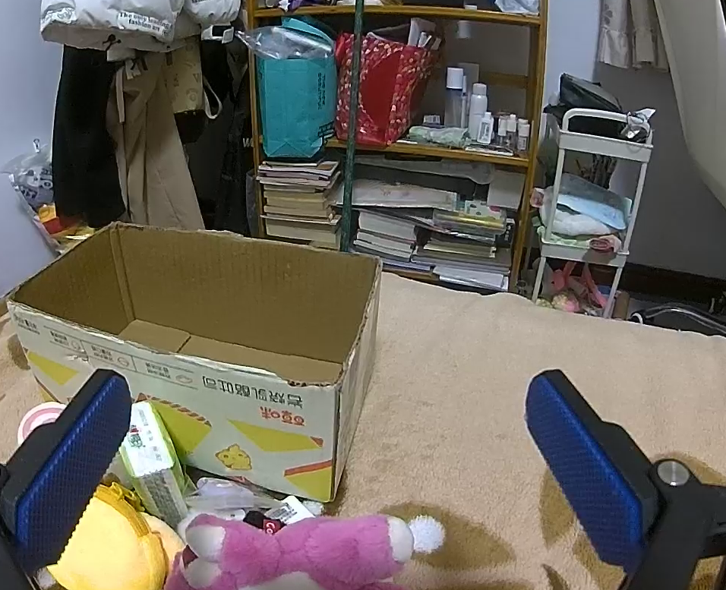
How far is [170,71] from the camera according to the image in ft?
3.280

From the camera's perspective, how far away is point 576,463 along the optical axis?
83mm

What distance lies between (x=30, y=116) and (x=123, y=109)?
340 mm

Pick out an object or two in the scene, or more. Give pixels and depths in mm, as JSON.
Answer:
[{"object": "white trolley", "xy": [590, 205], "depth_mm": 922}, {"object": "green pack", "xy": [157, 464], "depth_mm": 225}, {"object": "pink bear", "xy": [301, 578], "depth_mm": 166}, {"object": "yellow plush", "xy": [112, 551], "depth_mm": 198}]

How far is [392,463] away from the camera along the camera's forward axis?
32.2 centimetres

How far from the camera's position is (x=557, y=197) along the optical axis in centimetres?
86.3

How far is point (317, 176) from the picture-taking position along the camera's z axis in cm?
109.8

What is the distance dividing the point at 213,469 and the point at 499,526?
7.65 inches

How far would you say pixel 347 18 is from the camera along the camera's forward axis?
0.951 m

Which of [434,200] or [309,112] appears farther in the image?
[434,200]

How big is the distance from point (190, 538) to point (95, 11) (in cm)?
85.2

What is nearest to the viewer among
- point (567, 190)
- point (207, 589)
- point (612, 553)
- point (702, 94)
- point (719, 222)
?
point (612, 553)

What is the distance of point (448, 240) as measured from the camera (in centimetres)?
115.9

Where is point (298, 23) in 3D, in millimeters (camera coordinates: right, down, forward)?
(-141, -619, 938)

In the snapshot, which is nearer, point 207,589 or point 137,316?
point 207,589

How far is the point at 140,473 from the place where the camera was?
219mm

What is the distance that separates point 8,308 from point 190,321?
17.5cm

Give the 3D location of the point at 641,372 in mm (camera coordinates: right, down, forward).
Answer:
(274, 83, 401)
